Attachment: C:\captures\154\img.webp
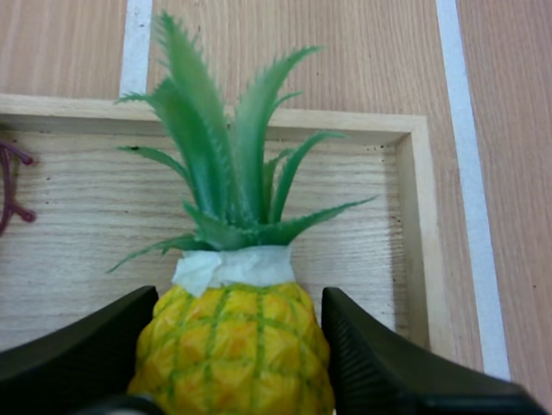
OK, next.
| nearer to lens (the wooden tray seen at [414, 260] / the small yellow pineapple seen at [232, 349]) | The small yellow pineapple. |
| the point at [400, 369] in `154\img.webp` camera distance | 2.4 in. |
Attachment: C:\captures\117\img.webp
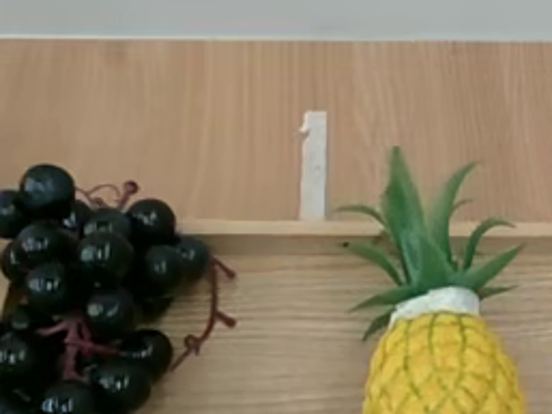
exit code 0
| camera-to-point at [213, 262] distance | 14.6 in. |
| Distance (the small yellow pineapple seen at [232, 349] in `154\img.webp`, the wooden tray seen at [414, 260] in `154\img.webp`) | 3.5 in. |
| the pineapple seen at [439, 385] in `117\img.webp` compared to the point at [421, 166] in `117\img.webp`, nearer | The pineapple seen at [439, 385] in `117\img.webp`. |
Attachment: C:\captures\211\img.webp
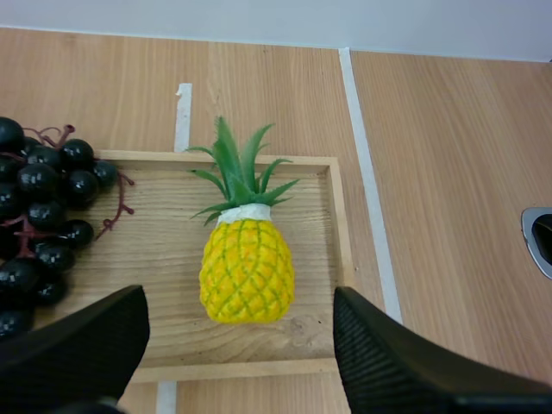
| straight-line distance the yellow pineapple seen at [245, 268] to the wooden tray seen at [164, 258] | 3.3 in. |
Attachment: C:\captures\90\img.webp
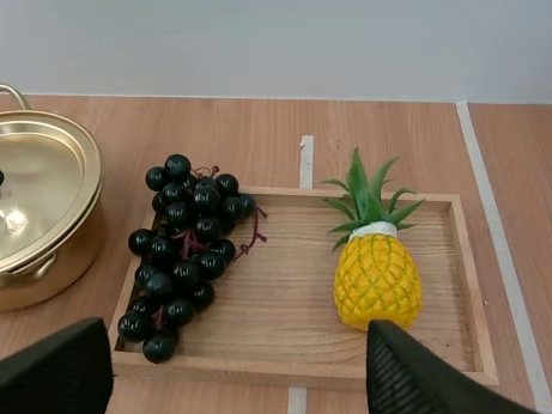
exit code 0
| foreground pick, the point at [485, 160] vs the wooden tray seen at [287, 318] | The wooden tray seen at [287, 318]. |
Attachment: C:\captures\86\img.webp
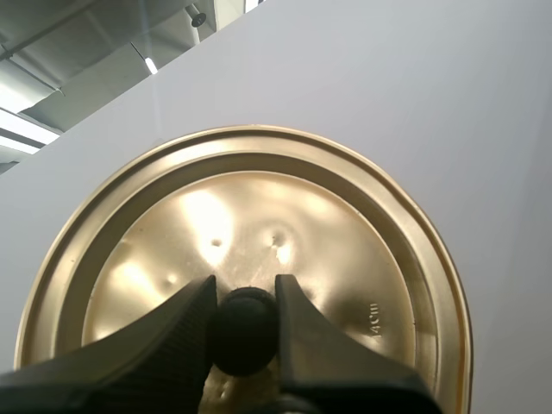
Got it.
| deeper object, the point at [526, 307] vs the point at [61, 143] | The point at [526, 307]. |
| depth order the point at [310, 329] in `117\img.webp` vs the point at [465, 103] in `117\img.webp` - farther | The point at [465, 103] in `117\img.webp`. |
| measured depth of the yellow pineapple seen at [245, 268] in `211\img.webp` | 7.4 in. |
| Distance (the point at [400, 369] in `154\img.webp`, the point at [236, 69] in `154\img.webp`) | 5.8 in. |
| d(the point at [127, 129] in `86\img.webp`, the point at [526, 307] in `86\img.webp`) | 21.7 in. |
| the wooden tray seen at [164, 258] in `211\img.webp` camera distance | 9.5 in. |
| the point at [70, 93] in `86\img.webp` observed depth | 56.5 in. |
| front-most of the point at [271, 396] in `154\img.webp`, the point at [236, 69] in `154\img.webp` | The point at [271, 396] in `154\img.webp`. |
